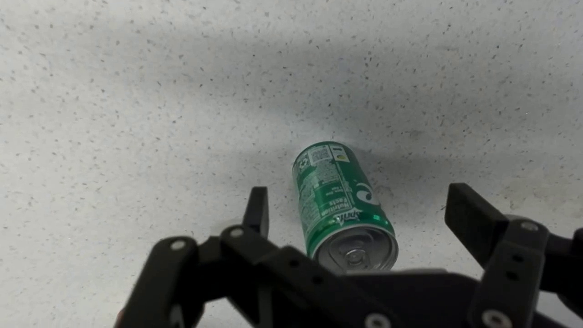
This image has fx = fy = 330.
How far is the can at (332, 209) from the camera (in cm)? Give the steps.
Real span ≈ 5.3 cm
Edges: (299, 216), (378, 201)
Apparent span = √((378 - 299)² + (216 - 201)²) = 80 px
Depth = focal length · real span / apparent span = 330 · 5.3 / 80 = 21.9 cm
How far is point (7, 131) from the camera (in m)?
0.242
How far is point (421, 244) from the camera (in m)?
0.358
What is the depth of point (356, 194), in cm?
21.3
